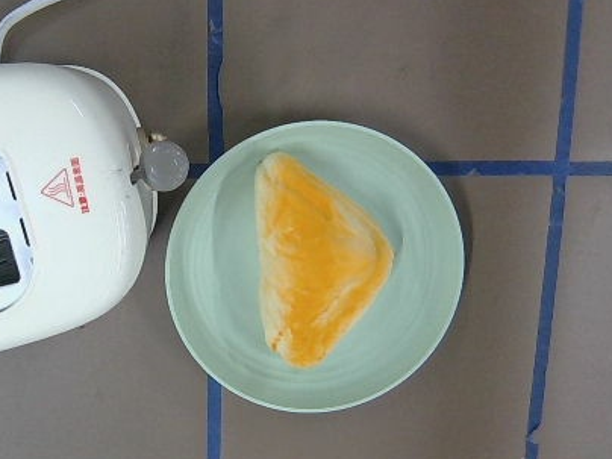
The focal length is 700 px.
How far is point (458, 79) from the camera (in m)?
0.469
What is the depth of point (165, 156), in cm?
33.5
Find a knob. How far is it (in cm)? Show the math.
Pixel: (165, 170)
Edges: (142, 154), (185, 178)
Size in the image = √((185 - 142)² + (178 - 154)²) = 49 px
True size ≈ 2.4 cm
Distance = focal length · true size / size in the image = 700 · 2.4 / 49 = 34.3 cm
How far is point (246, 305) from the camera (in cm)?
48.8
